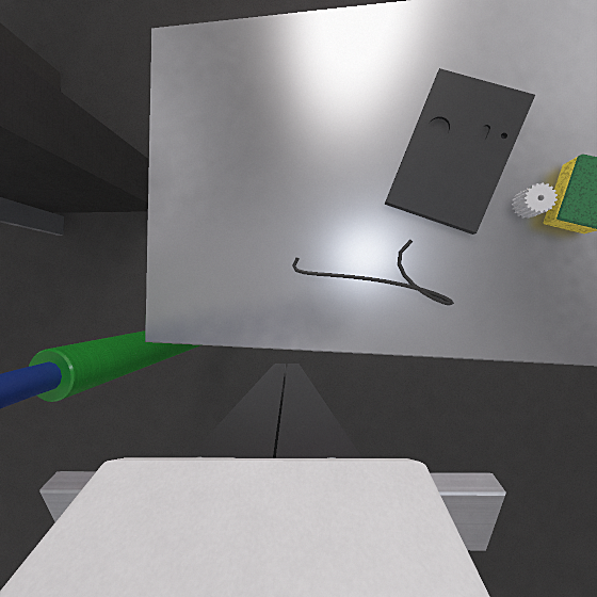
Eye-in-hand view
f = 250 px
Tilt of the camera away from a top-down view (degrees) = 7°
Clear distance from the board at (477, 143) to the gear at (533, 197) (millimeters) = 30 mm
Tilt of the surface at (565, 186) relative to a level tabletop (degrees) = 88°
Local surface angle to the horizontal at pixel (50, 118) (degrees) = 90°
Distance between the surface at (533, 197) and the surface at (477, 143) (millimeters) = 105 mm
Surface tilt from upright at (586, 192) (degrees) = 90°
